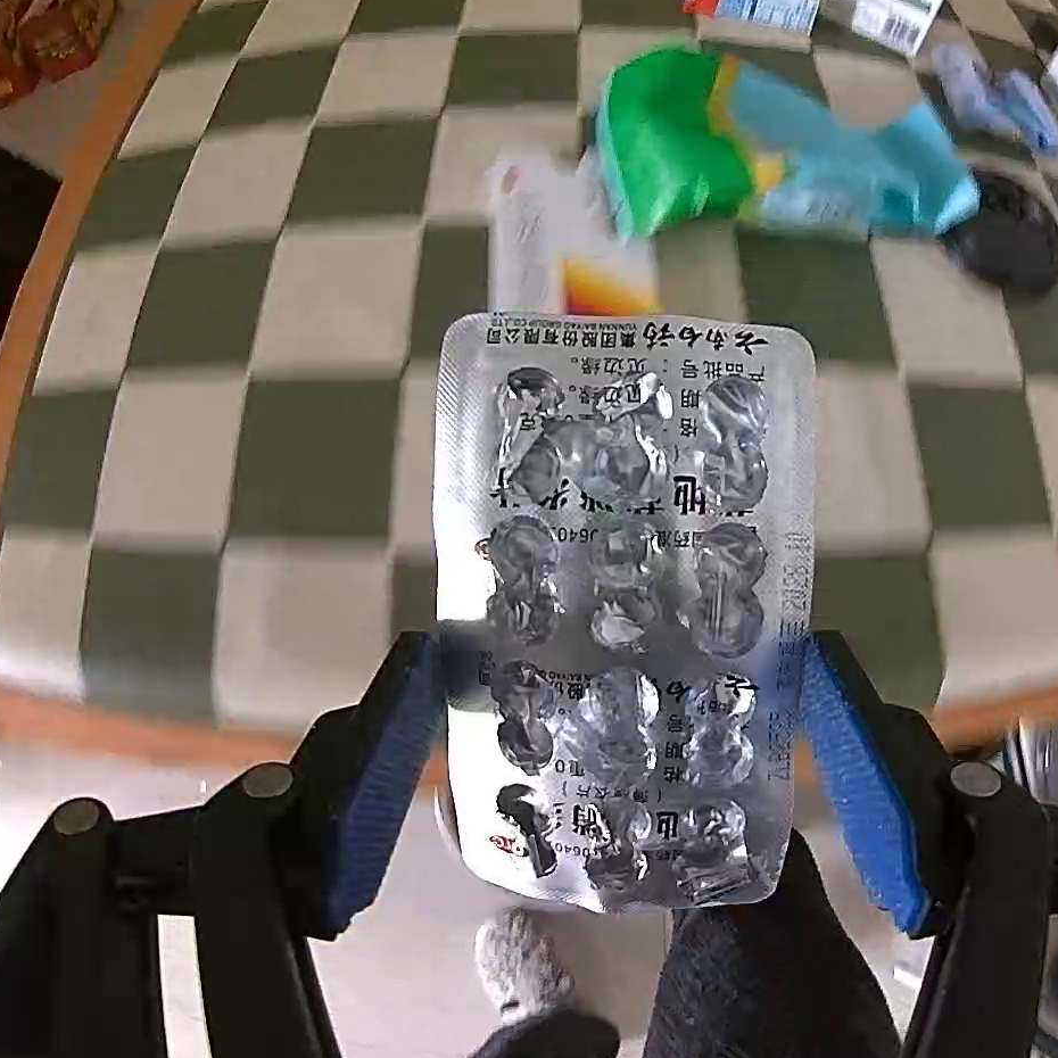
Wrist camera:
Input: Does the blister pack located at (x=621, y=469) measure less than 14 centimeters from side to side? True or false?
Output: True.
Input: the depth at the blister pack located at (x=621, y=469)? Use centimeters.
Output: 10.4
